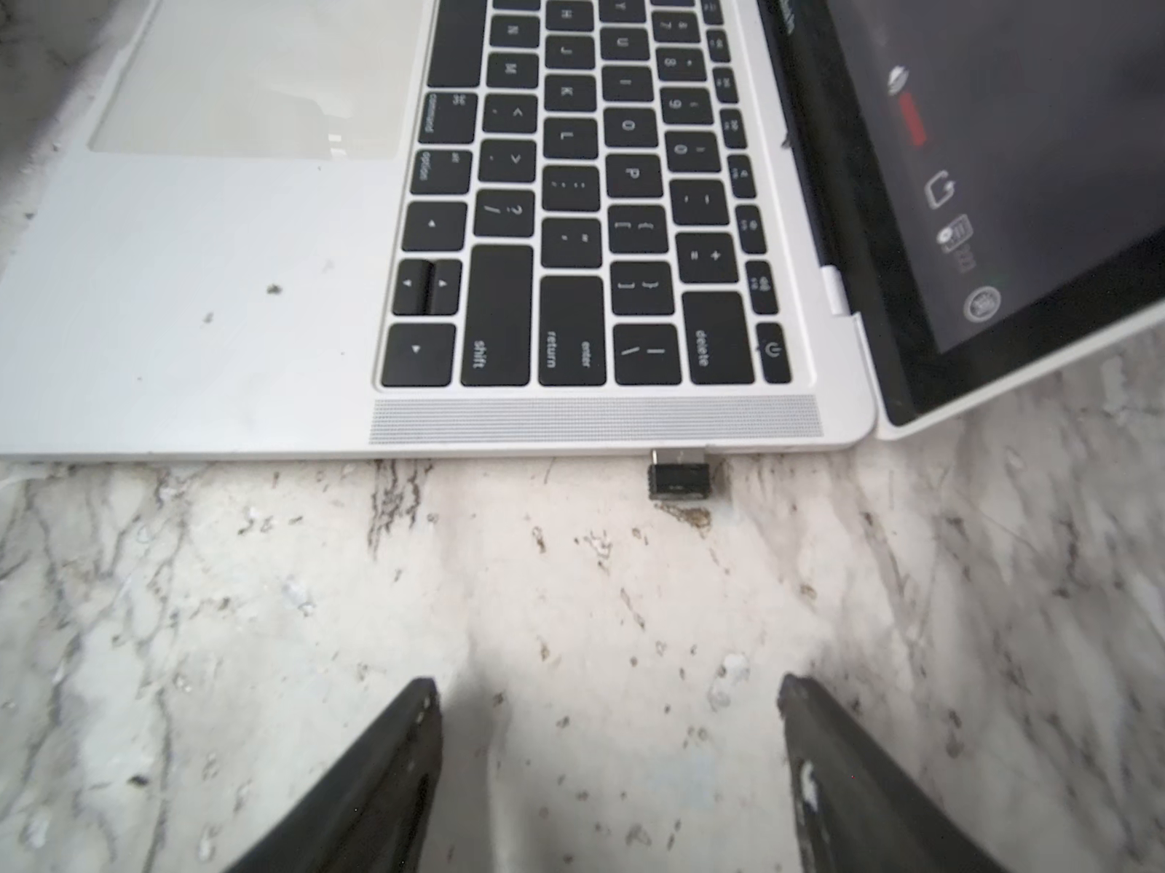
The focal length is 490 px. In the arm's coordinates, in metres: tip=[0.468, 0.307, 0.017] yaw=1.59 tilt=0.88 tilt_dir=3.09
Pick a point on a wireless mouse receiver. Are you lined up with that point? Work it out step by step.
Wireless mouse receiver: pixel (679, 479)
Where the gripper would land if it went straight down: (601, 710)
Gap right in the picture ≈ 0.016 m
Gap up in the picture ≈ 0.044 m
Picture right, in the arm's axes = (cos(yaw), sin(yaw)) = (cos(1.59), sin(1.59)) = (-0.019, 1.000)
Picture up, in the arm's axes = (-sin(yaw), cos(yaw)) = (-1.000, -0.019)
Move = gap right × picture right + gap up × picture up = 0.016 × (-0.019, 1.000) + 0.044 × (-1.000, -0.019) = (-0.044, 0.015) m
Goal = tip + move = (0.468, 0.307) + (-0.044, 0.015) = (0.424, 0.322) m
Length of the move = √((-0.044)² + 0.015²) = 0.046 m
Lined up (within 0.02 m)? 0.046 ≥ 0.02, so no
